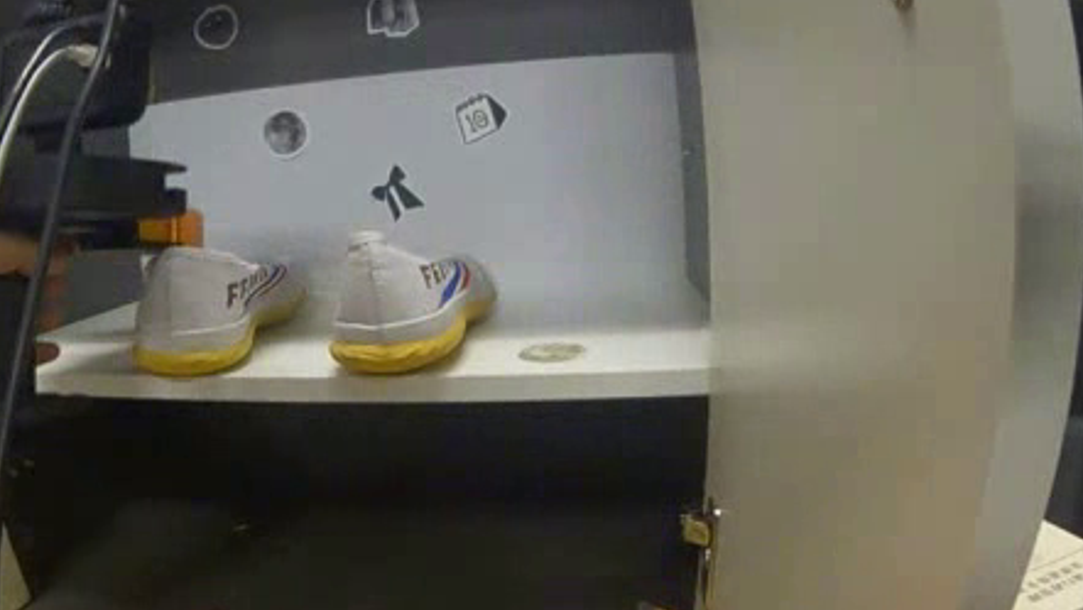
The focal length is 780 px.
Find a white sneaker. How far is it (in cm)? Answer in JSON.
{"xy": [410, 297], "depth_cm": 38.9}
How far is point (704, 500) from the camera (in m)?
0.37
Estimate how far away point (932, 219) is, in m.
0.13
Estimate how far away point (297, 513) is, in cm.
64.6
